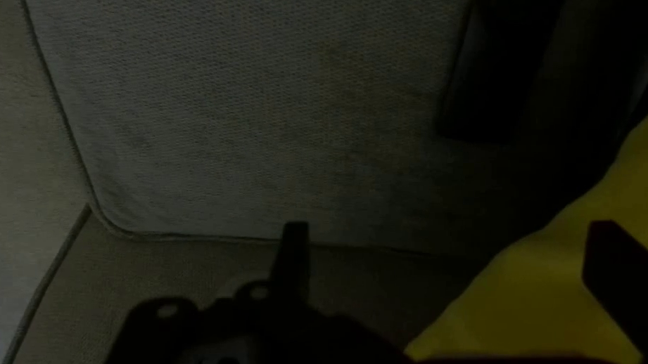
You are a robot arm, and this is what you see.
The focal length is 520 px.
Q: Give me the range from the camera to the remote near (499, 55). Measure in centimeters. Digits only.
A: 30.9
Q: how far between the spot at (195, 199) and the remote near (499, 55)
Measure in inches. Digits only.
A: 10.3
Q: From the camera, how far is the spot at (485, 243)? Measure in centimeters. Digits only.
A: 43.6
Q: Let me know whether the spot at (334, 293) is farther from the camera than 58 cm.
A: nope
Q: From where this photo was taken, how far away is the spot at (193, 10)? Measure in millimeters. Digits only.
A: 315
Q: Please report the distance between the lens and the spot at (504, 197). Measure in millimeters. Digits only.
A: 397
